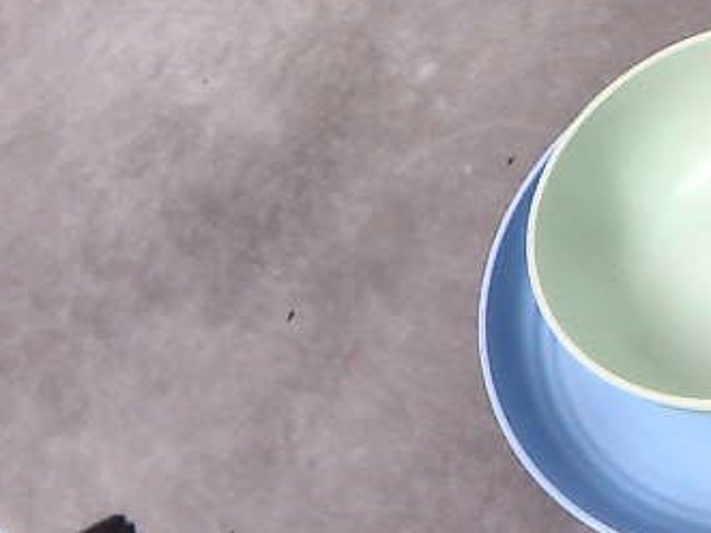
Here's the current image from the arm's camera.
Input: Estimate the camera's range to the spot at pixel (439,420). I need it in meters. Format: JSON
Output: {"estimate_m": 0.375}
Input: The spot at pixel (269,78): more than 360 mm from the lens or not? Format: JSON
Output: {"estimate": true}
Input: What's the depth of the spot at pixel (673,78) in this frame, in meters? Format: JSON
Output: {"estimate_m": 0.332}
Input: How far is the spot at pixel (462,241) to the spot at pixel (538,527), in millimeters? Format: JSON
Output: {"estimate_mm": 129}
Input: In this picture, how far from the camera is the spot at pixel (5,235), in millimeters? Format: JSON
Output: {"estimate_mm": 589}
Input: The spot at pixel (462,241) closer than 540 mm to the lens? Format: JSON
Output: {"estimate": true}
